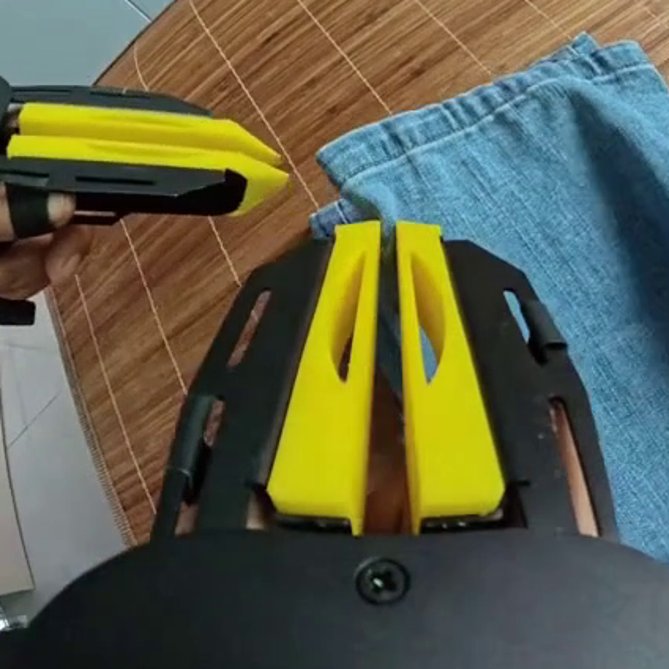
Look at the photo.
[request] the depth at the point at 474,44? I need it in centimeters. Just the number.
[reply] 24.1
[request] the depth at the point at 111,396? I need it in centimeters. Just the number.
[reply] 34.5
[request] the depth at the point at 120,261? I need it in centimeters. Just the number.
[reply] 34.2
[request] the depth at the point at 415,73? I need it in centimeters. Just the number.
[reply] 25.0
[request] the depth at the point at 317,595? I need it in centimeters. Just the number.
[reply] 5.1
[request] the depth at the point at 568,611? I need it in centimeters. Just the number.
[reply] 4.5
